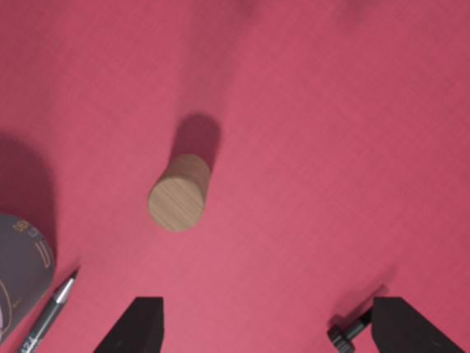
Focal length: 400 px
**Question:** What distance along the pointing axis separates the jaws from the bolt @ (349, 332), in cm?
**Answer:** approximately 15.6 centimetres

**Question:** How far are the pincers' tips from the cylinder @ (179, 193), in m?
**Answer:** approximately 0.113 metres

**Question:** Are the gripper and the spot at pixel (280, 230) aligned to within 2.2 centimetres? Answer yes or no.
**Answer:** no

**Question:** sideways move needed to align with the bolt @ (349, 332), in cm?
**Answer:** 6.6 centimetres to the right

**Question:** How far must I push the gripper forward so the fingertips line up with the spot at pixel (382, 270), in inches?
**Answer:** approximately 6.6 inches

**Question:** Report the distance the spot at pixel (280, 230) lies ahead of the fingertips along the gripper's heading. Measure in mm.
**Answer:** approximately 167 millimetres

